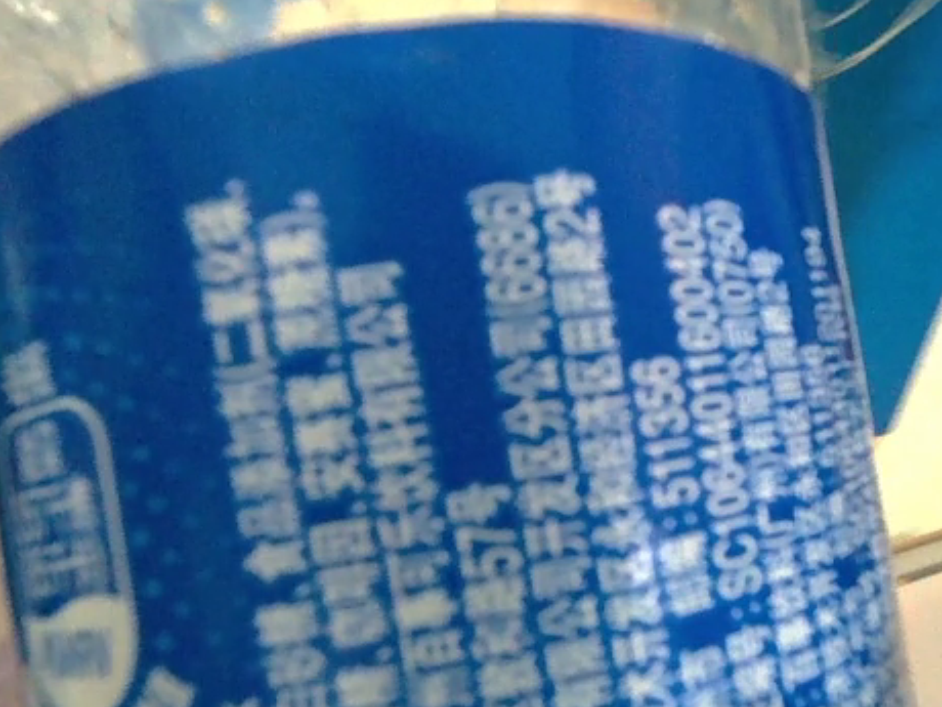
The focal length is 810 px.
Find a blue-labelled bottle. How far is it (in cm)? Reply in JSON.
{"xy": [447, 544], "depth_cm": 4.9}
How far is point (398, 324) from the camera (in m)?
0.049
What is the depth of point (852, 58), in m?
0.361
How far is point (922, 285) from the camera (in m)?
0.481
